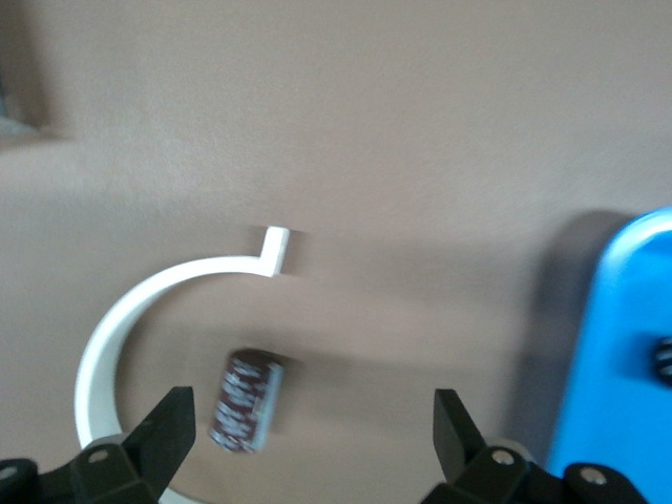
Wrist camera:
the white curved strip at pixel (138, 315) camera range ... 9 inches
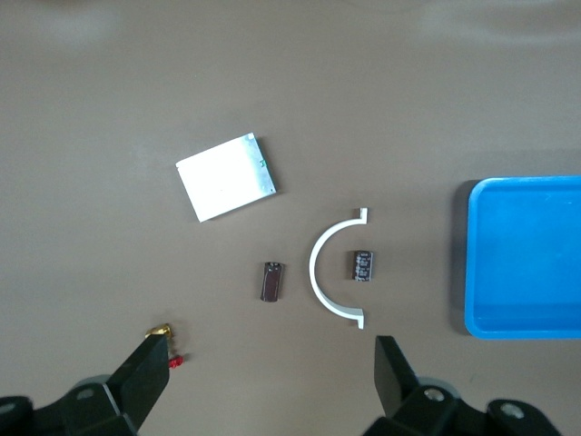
point (117, 404) camera range ... 4 inches
